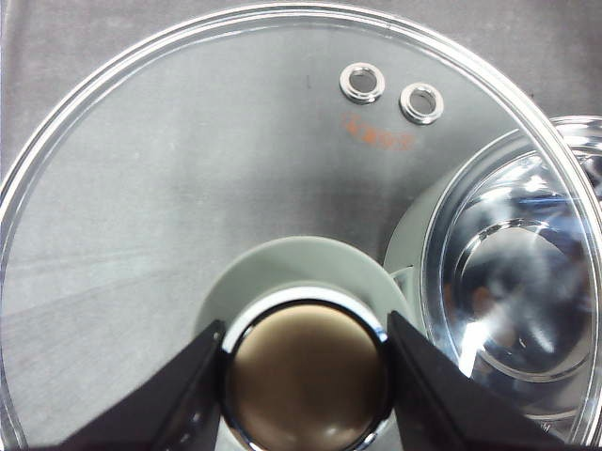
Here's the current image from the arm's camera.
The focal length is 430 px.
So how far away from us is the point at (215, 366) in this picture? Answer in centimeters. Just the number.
10.5
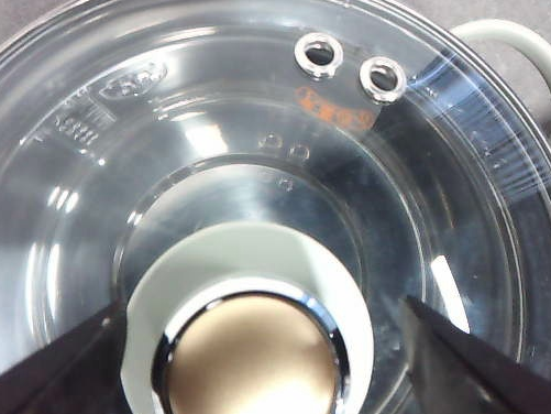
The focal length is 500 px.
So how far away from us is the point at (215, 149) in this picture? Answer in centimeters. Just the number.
25.6
